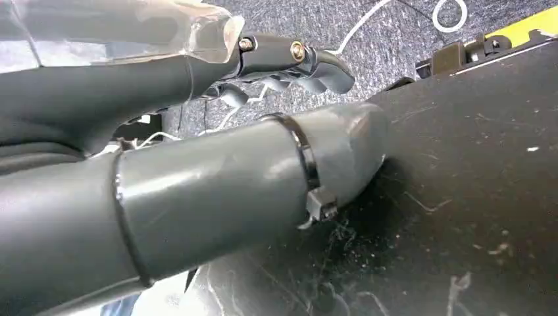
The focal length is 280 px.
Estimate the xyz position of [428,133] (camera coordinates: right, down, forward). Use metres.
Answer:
(0.039, -0.007, 0.075)

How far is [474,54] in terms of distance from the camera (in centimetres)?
16.9

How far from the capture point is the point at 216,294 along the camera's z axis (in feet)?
0.22

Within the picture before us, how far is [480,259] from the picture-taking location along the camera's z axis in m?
0.04

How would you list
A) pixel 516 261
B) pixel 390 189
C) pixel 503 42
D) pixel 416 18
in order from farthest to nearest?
pixel 416 18 → pixel 503 42 → pixel 390 189 → pixel 516 261

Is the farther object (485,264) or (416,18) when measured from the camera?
(416,18)

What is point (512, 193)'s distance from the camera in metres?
0.04

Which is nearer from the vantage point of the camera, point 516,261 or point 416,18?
point 516,261

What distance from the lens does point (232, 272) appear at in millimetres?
70

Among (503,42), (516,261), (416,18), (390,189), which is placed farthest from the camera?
(416,18)

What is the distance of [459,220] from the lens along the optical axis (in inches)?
1.77

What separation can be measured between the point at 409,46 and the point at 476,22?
0.379 feet

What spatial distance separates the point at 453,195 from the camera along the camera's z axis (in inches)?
1.96

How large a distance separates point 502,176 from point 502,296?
0.071 ft

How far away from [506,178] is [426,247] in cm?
1.8

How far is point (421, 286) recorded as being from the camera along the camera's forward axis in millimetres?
41

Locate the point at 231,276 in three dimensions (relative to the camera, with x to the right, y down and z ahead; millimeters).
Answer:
(-13, 29, 69)

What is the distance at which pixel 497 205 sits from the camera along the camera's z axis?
0.04 metres

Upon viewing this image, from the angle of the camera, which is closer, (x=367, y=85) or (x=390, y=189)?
(x=390, y=189)

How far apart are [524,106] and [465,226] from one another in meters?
0.04

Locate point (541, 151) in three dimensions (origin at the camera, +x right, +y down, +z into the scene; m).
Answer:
(0.044, -0.001, 0.048)
